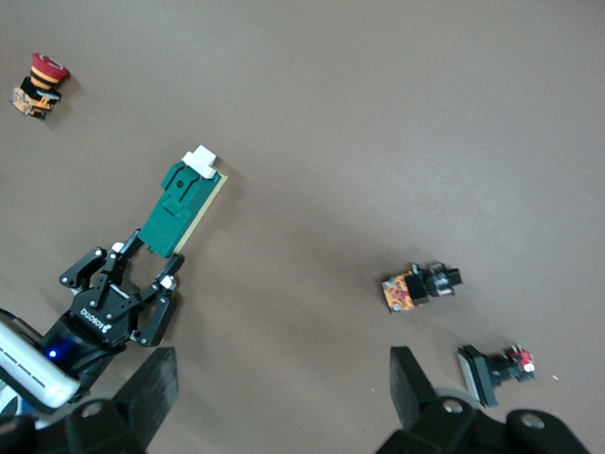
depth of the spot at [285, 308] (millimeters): 425
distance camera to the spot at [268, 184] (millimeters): 423
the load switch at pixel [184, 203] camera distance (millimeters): 398
